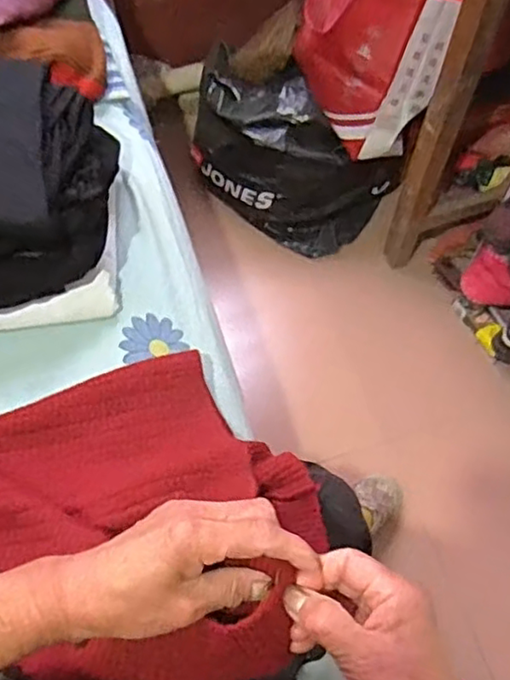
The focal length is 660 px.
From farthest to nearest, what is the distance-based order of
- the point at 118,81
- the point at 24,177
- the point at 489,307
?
the point at 489,307 → the point at 118,81 → the point at 24,177

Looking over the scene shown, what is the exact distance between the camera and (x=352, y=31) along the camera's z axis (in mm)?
1094

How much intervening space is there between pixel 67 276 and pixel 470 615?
0.843 metres

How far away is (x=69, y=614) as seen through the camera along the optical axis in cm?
34.0

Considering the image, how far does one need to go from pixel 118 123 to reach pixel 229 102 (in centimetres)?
48.6

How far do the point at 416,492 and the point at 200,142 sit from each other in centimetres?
81.2

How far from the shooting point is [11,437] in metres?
0.618

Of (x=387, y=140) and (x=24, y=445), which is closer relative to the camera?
(x=24, y=445)

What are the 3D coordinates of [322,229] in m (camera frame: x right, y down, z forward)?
(0.139, -0.221, 1.378)

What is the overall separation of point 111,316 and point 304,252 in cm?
74.4

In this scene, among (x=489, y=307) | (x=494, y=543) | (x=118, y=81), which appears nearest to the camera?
(x=118, y=81)

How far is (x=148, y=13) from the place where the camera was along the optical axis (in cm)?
143.7

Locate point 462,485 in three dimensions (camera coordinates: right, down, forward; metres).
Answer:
(0.362, 0.255, 1.134)

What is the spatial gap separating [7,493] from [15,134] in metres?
0.350

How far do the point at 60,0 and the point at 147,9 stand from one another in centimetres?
58.0

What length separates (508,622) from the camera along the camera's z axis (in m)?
1.048

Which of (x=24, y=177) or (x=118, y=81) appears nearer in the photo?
(x=24, y=177)

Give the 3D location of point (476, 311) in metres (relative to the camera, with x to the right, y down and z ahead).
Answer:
(0.432, -0.051, 1.300)

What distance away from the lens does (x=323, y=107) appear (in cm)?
119.0

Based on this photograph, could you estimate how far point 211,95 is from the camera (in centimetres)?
130.9

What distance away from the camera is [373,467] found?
3.749 feet

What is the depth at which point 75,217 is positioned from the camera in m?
0.663

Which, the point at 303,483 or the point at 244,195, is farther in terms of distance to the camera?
the point at 244,195
